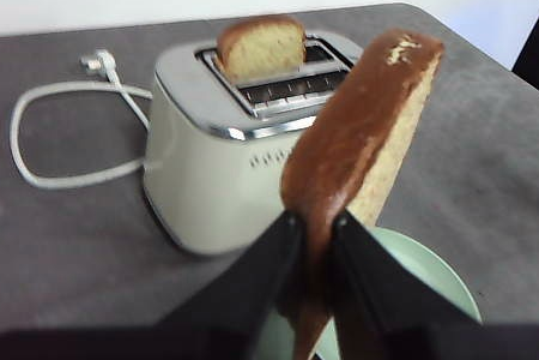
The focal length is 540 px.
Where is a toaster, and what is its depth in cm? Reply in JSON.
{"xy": [223, 137], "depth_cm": 45.6}
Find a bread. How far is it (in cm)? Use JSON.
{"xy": [260, 47], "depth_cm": 54.5}
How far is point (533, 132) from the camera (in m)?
0.935
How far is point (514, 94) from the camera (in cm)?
103.1
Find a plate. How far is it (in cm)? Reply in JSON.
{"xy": [419, 261], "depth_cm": 61.2}
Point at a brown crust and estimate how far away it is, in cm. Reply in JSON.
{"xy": [230, 35], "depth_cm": 52.3}
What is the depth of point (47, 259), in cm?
51.9
